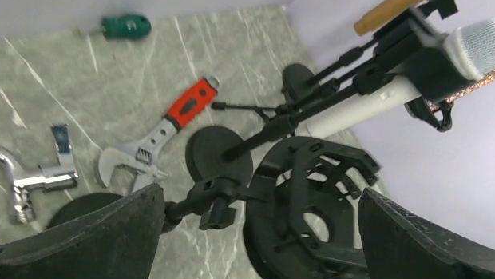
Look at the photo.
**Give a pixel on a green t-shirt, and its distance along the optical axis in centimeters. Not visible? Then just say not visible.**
not visible

**Give the pixel coordinates of the wrench. Not visible? Then just say not visible.**
[164, 138]

